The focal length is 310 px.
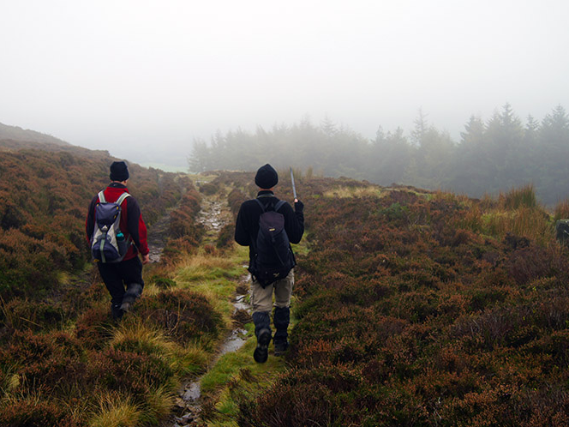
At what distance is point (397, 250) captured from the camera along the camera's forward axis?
26.7 feet

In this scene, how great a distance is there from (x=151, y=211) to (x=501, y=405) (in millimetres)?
14669

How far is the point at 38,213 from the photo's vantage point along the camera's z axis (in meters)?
9.83

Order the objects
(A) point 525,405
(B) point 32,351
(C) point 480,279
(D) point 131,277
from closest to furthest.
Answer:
(A) point 525,405, (B) point 32,351, (D) point 131,277, (C) point 480,279

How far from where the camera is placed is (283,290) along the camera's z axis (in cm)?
442

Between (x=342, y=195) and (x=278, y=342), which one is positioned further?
(x=342, y=195)

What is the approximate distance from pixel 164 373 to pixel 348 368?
7.36 feet

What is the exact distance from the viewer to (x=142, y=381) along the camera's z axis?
11.4 feet

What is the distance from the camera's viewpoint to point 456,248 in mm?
7987

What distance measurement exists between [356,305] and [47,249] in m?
7.36

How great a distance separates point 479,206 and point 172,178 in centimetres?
2791

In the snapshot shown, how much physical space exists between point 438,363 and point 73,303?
5.91 metres

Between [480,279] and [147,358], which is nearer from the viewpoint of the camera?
[147,358]

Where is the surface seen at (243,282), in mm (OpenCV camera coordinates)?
(-1063, 1791, 7925)

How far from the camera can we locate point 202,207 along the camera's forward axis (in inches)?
742

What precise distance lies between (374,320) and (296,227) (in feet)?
5.96

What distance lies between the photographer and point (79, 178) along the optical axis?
15.5 m

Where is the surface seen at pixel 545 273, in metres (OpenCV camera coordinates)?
(4.56, 1.06, 5.46)

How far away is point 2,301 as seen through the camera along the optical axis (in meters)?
5.13

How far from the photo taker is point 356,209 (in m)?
12.3

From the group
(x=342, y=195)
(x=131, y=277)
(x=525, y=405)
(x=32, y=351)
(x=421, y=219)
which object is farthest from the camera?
(x=342, y=195)

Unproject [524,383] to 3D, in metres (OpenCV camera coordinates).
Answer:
(2.06, 1.46, 2.68)

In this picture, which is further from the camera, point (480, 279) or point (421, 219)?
point (421, 219)
